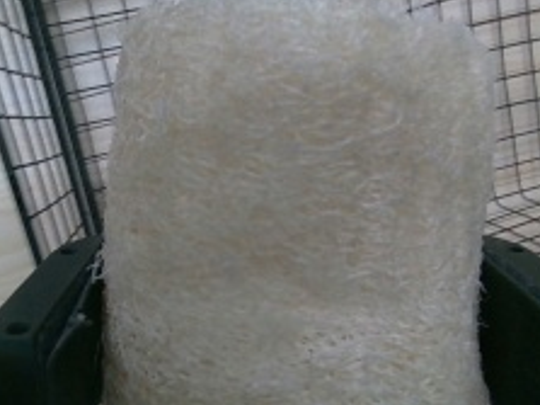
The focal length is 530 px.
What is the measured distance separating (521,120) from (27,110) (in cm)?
21.4

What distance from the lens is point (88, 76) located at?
206 millimetres

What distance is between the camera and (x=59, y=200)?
0.207m

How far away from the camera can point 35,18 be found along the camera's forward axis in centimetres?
19.7

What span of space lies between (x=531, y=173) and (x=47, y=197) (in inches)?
8.51

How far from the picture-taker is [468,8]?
236 millimetres

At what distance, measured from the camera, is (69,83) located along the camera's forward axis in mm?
205

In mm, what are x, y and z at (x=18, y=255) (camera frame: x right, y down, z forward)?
(-104, 22, 208)

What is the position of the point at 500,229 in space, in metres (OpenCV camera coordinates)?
(0.108, 0.013, 0.254)

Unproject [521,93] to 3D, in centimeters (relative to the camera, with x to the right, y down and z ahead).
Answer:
(11.3, -4.9, 24.7)

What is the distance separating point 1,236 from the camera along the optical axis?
0.676 feet

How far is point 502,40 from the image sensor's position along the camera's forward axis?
0.794 ft

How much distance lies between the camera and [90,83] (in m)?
0.206

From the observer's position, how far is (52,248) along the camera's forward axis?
21.1 centimetres
